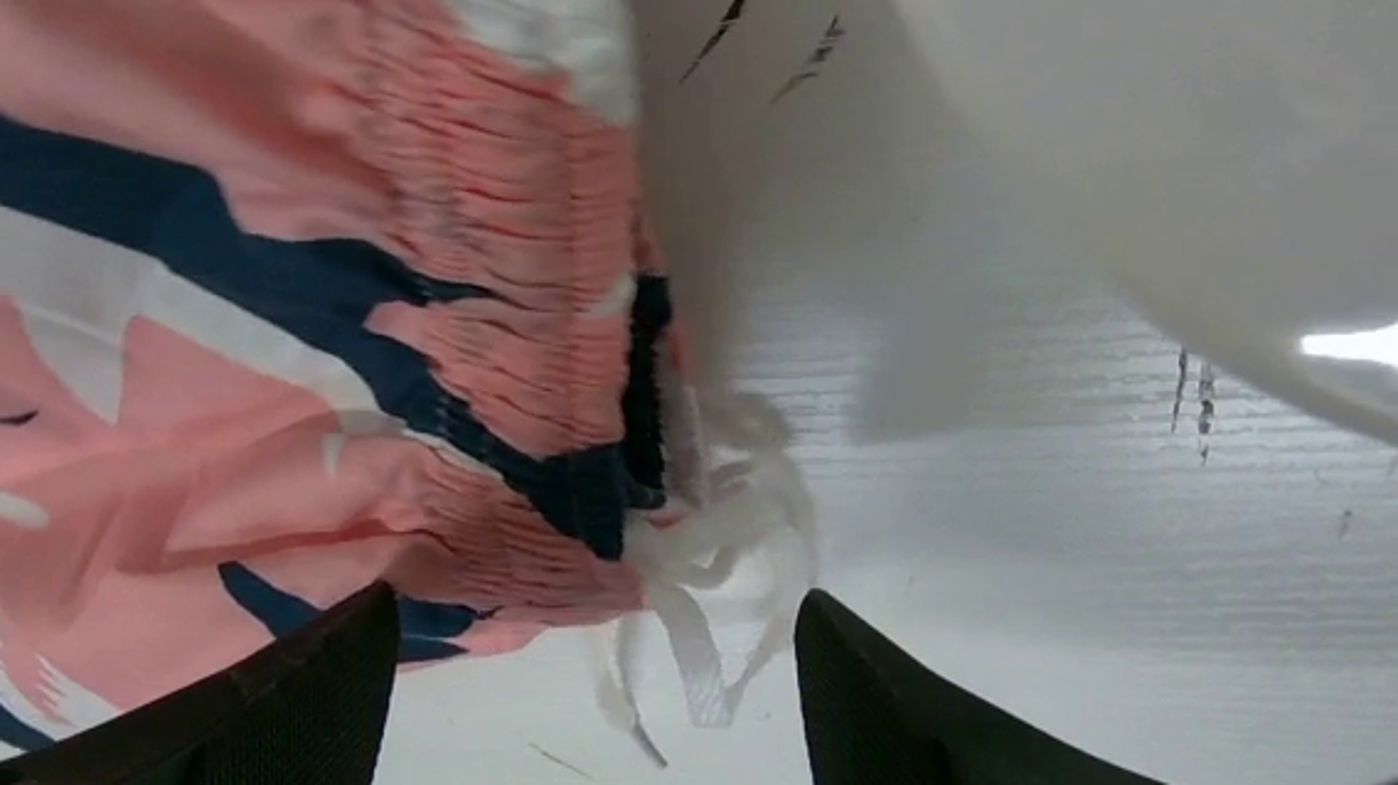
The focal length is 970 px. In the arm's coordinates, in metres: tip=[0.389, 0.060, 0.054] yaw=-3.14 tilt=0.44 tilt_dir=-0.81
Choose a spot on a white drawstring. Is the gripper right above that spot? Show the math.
White drawstring: at (697, 638)
Going straight down, the gripper lands at: (600, 597)
Offset right in the picture ≈ 0.007 m
Offset up in the picture ≈ -0.039 m
Picture right, in the arm's axes = (cos(yaw), sin(yaw)) = (cos(-3.14), sin(-3.14)) = (-1.000, -0.002)
Picture up, in the arm's axes = (-sin(yaw), cos(yaw)) = (0.002, -1.000)
Move = offset right * picture right + offset up * picture up = 0.007 * (-1.000, -0.002) + (-0.039) * (0.002, -1.000) = (-0.007, 0.039) m
Target = tip + move = (0.389, 0.060) + (-0.007, 0.039) = (0.382, 0.099) m
Length of the move = sqrt((-0.007)^2 + 0.039^2) = 0.040 m
Lined up (within 0.02 m)? 0.040 >= 0.02, so no
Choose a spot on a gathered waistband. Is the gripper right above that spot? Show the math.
Gathered waistband: at (513, 321)
Going straight down, the gripper lands at: (600, 597)
Offset right in the picture ≈ -0.009 m
Offset up in the picture ≈ 0.047 m
Picture right, in the arm's axes = (cos(yaw), sin(yaw)) = (cos(-3.14), sin(-3.14)) = (-1.000, -0.002)
Picture up, in the arm's axes = (-sin(yaw), cos(yaw)) = (0.002, -1.000)
Move = offset right * picture right + offset up * picture up = -0.009 * (-1.000, -0.002) + 0.047 * (0.002, -1.000) = (0.009, -0.047) m
Target = tip + move = (0.389, 0.060) + (0.009, -0.047) = (0.398, 0.013) m
Length of the move = sqrt(0.009^2 + (-0.047)^2) = 0.048 m
Lined up (within 0.02 m)? 0.048 >= 0.02, so no
